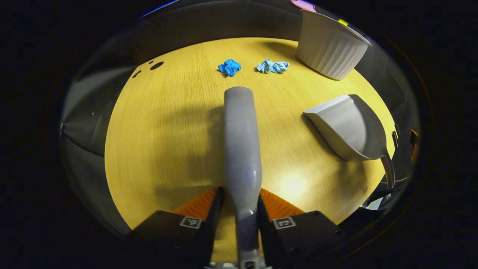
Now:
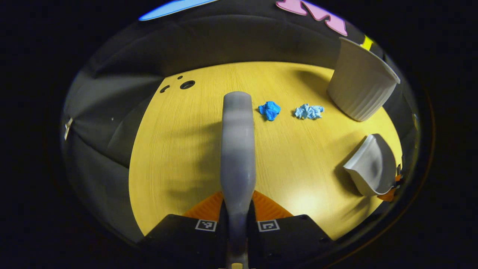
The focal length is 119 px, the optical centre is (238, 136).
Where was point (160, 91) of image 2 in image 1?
[132, 77]
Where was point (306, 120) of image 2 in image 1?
[270, 74]
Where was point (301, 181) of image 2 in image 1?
[272, 129]
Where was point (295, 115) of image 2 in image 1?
[258, 69]
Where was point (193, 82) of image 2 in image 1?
[162, 63]
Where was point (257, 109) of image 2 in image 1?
[217, 69]
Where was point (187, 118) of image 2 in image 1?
[154, 90]
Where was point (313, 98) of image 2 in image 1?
[279, 59]
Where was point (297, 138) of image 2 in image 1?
[260, 89]
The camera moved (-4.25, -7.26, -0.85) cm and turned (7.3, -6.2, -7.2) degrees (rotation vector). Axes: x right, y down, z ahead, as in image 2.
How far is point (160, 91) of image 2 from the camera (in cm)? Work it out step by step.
Match in image 1: (132, 77)
Lens distortion: too large to triangulate
Depth ≈ 35.3 cm
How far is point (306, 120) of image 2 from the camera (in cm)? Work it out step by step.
Match in image 1: (270, 74)
Lens distortion: too large to triangulate
Depth ≈ 24.3 cm
